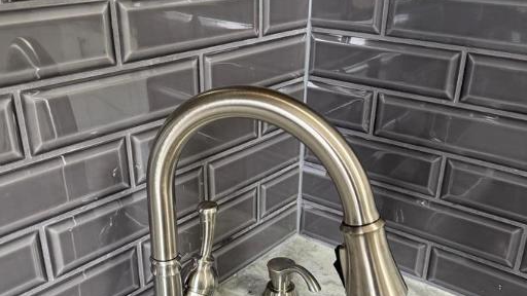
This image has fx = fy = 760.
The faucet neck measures 18.7 centimetres across.
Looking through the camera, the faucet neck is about 69.8 centimetres away.
